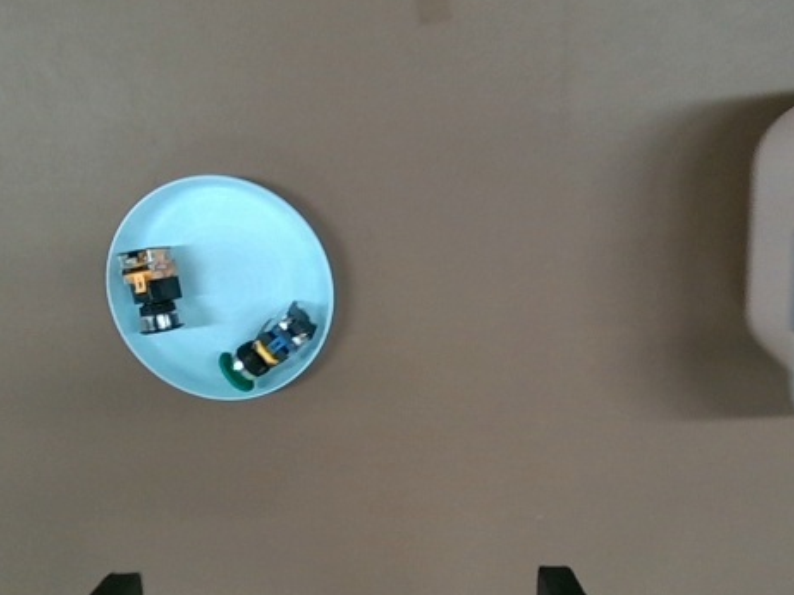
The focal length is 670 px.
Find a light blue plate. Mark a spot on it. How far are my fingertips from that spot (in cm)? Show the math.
Where the fingertips would meet: pixel (345, 584), depth ~ 16.4 cm
Light blue plate: pixel (250, 257), depth ~ 54.2 cm
Ahead = object depth - fingertip depth = 54.2 - 16.4 = 37.8 cm
Right of the fingertips ~ -10.1 cm
Down from the fingertips ~ -12.3 cm
Total distance = sqrt(ahead**2 + right**2 + down**2) = sqrt(37.8**2 + (-10.1)**2 + (-12.3)**2) = 41.0 cm
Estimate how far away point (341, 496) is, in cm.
60.3
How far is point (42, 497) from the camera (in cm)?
62.5
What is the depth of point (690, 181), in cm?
50.3
